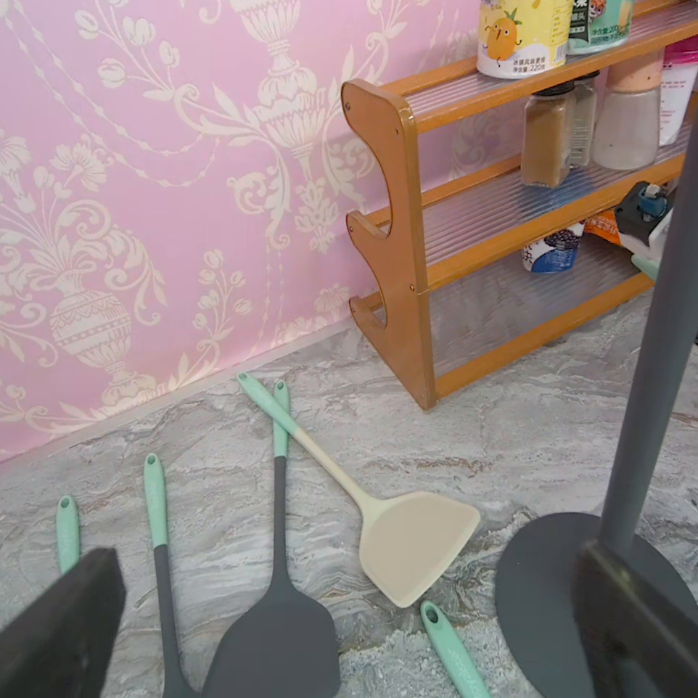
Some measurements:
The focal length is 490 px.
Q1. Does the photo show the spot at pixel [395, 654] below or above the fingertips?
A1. below

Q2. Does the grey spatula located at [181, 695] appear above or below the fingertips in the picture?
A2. below

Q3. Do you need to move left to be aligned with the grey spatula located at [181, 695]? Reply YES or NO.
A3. YES

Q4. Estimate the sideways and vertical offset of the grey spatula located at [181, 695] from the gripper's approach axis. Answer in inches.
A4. 4.8 inches left / 12.5 inches down

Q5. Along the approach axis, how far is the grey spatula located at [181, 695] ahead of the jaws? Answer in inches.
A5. roughly 5.1 inches

